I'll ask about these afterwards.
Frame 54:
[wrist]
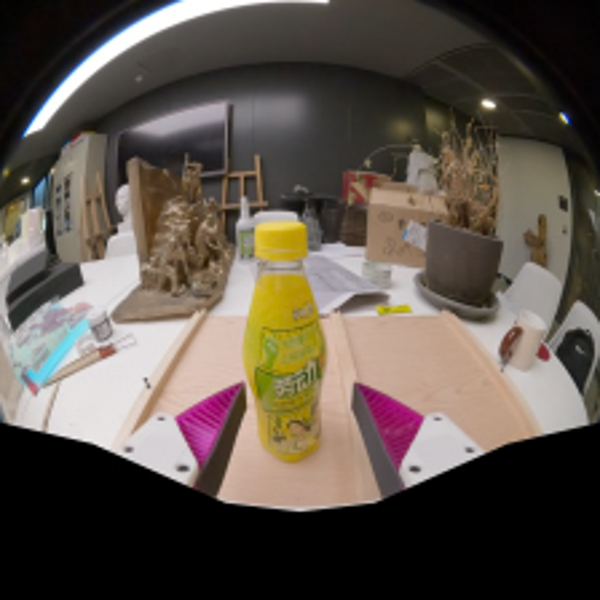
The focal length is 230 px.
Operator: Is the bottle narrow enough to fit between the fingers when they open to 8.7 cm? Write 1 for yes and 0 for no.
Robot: 1
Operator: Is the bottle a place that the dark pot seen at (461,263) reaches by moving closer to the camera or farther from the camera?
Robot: closer
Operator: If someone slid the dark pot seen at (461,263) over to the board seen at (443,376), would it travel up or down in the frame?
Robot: down
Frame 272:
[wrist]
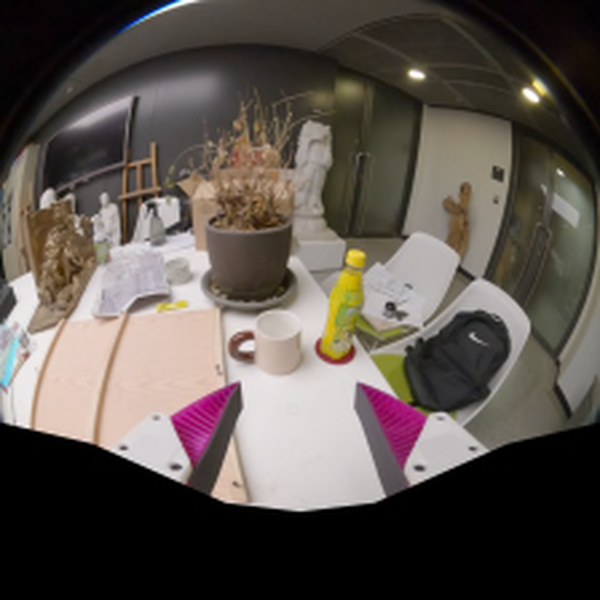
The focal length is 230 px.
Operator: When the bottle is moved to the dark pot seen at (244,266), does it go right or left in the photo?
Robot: left
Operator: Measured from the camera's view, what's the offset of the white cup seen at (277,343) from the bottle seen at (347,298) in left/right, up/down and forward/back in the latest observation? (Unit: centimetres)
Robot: left 11.8 cm, then down 7.7 cm, then back 0.3 cm
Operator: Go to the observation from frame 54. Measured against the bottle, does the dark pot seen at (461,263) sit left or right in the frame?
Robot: right
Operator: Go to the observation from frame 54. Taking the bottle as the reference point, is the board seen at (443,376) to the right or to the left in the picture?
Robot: right
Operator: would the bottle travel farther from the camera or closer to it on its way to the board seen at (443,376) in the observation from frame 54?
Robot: farther
